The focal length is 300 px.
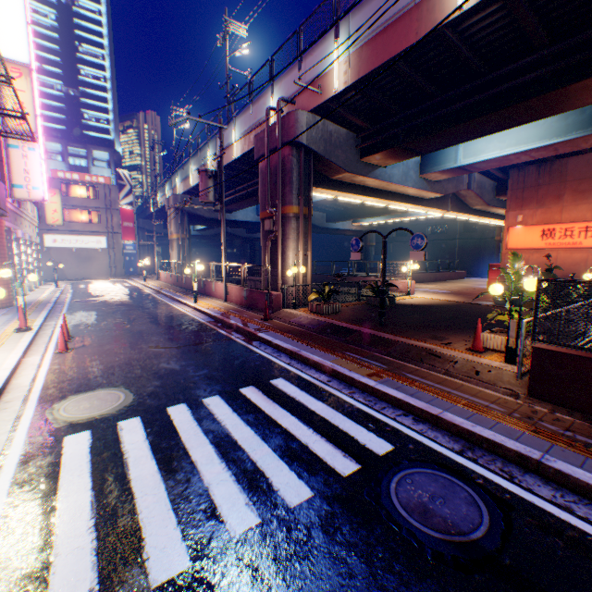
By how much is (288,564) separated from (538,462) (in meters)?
3.45

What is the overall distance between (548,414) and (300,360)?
5216mm

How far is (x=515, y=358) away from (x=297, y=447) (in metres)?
6.09

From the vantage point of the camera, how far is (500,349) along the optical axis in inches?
298

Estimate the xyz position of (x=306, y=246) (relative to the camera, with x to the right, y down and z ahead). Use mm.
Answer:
(546, -2542, 15203)

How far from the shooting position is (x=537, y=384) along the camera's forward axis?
17.8 feet

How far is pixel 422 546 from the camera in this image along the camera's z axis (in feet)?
9.60

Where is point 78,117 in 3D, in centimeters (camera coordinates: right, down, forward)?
(-4176, -3432, 5675)

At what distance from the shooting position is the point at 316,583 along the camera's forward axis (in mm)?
2588

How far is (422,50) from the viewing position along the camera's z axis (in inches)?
396

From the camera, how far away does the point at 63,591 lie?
2.52 metres

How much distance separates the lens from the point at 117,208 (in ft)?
126

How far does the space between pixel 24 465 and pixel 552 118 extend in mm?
20820

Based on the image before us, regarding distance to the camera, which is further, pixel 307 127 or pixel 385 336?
pixel 307 127

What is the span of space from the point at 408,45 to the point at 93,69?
241ft

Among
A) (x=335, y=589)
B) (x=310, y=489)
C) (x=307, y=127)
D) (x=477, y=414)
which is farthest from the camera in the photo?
(x=307, y=127)

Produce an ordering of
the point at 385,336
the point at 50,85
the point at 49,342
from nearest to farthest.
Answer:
the point at 385,336 → the point at 49,342 → the point at 50,85

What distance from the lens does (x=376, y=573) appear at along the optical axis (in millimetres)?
2666

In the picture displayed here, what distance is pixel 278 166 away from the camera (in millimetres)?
14281

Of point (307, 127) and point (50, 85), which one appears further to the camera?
point (50, 85)

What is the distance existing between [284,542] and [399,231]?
2397 inches

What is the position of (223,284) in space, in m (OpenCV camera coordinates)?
(-4.40, -0.70, 17.95)
